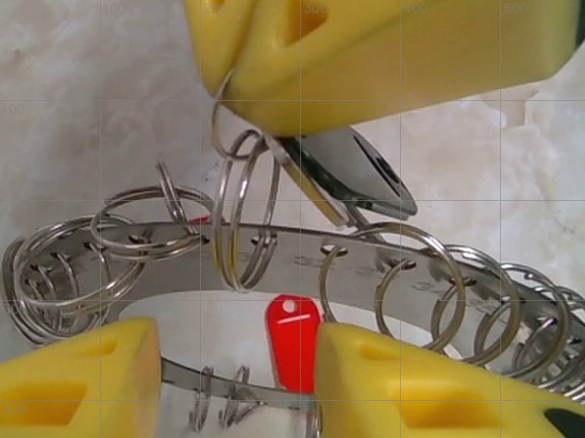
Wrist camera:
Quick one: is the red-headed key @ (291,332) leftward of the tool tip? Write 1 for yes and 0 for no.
0

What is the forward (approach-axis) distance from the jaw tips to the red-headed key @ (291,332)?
10.9 cm

